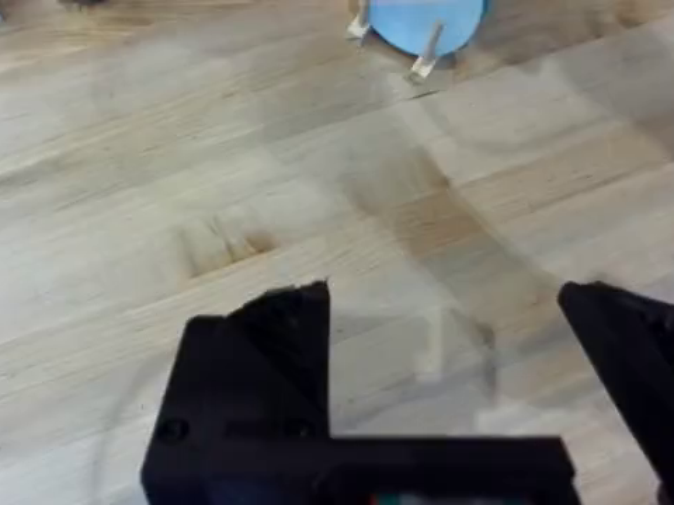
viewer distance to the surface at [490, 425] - 42 centimetres
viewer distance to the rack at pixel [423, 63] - 46 centimetres
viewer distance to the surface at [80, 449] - 39 centimetres
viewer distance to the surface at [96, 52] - 45 centimetres
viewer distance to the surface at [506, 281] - 44 centimetres
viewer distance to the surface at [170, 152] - 44 centimetres
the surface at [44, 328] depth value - 40 centimetres
